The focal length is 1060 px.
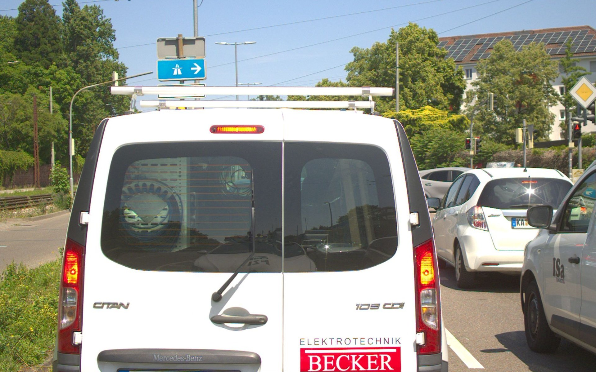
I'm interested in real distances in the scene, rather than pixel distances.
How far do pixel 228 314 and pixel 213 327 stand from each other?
0.27ft

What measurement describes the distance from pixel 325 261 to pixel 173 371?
2.53 feet

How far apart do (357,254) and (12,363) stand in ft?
10.5

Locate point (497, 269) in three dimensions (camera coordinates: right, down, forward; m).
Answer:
(2.41, 1.05, 12.77)

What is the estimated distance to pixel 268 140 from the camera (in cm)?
446

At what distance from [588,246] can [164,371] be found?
13.4 ft

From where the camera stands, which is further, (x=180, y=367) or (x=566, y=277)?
(x=566, y=277)

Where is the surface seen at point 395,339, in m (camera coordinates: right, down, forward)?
(0.41, 0.65, 4.41)

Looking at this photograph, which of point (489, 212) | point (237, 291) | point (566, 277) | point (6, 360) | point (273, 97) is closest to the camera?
point (237, 291)

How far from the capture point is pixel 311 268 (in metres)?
4.39

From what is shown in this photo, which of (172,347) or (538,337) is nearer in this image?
(172,347)

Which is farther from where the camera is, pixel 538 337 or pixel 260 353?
pixel 538 337

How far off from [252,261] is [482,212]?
8.85m

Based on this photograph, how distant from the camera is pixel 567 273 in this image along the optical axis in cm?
788

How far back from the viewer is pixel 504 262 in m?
12.8

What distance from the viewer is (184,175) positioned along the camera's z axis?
4836 millimetres

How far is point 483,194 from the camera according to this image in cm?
1303

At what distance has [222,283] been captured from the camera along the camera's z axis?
442 centimetres

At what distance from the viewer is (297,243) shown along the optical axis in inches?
174

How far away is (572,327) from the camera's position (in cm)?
775

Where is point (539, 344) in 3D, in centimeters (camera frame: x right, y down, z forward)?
(202, 135, 885)

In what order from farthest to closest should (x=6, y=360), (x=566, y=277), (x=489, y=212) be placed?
1. (x=489, y=212)
2. (x=566, y=277)
3. (x=6, y=360)

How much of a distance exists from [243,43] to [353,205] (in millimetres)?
56253
